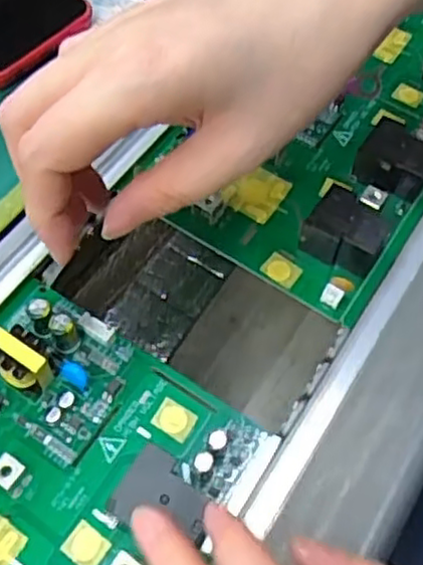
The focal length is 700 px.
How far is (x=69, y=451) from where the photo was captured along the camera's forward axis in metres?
0.266

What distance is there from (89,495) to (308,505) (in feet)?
0.256

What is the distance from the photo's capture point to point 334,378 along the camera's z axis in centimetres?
28.5

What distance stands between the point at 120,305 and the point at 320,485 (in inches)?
7.22

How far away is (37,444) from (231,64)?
0.160m

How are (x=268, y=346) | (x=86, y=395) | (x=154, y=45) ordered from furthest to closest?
(x=268, y=346) > (x=86, y=395) > (x=154, y=45)

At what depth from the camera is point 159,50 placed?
0.186 m

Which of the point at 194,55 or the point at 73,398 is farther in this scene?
the point at 73,398

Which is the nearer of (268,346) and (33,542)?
(33,542)

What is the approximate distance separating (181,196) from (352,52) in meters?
0.067

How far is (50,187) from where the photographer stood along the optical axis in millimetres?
204

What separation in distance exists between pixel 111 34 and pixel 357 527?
0.180 m

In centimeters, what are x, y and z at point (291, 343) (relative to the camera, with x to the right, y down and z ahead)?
(4.5, 3.4, 40.4)

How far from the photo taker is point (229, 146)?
210mm

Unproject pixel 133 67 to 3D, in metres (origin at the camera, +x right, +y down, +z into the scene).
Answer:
(-0.022, -0.059, 0.187)

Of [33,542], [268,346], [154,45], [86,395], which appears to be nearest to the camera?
[154,45]

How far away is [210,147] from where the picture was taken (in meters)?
0.211

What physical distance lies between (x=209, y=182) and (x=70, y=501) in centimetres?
12.8

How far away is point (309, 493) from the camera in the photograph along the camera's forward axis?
254 mm

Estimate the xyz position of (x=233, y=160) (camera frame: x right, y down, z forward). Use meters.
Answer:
(0.007, -0.038, 0.212)

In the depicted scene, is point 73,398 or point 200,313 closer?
point 73,398

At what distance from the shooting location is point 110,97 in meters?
0.188

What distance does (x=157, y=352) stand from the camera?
393 mm
